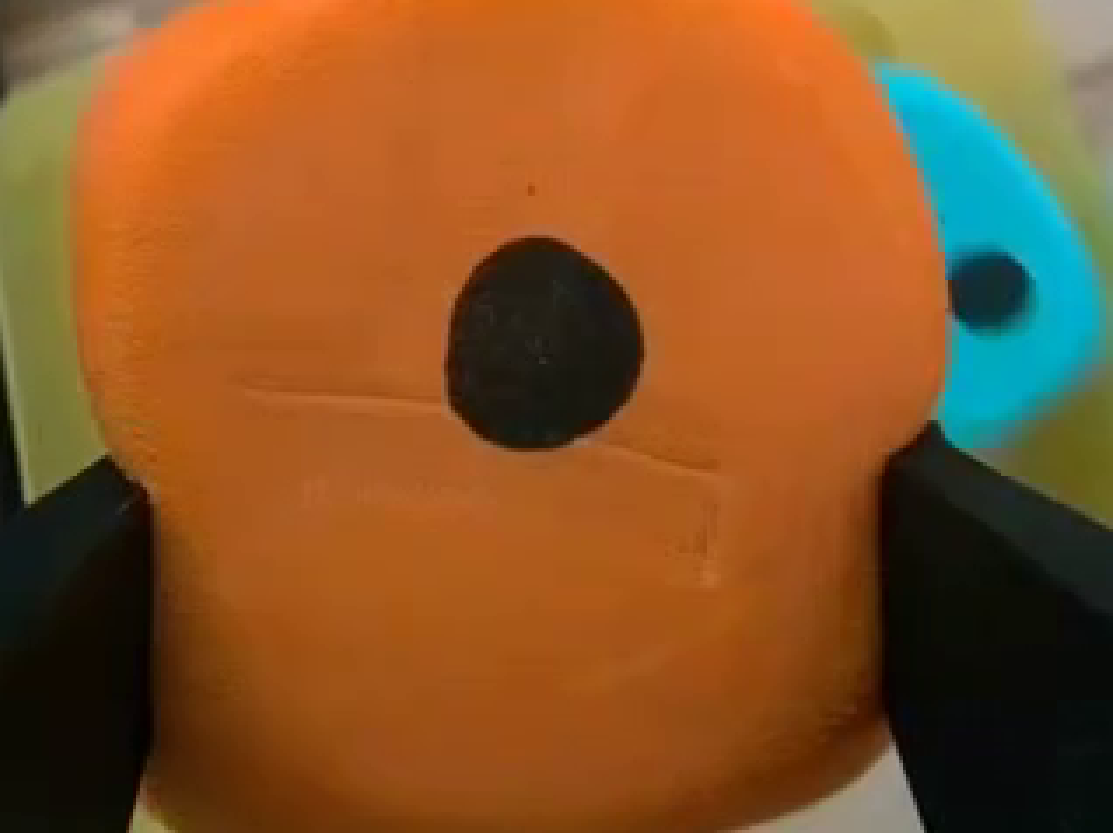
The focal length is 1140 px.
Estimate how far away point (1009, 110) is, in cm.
25.4
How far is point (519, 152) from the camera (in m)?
0.09
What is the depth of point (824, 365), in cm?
9.0
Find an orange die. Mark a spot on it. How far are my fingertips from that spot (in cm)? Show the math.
Where the fingertips would meet: at (500, 474), depth: about 11.0 cm
Orange die: at (509, 386), depth: about 8.8 cm
Forward = object depth - fingertip depth = 8.8 - 11.0 = -2.2 cm
Right of the fingertips: about -0.1 cm
Down from the fingertips: about -1.1 cm
Distance = sqrt(forward^2 + right^2 + down^2) = sqrt((-2.2)^2 + (-0.1)^2 + (-1.1)^2) = 2.5 cm
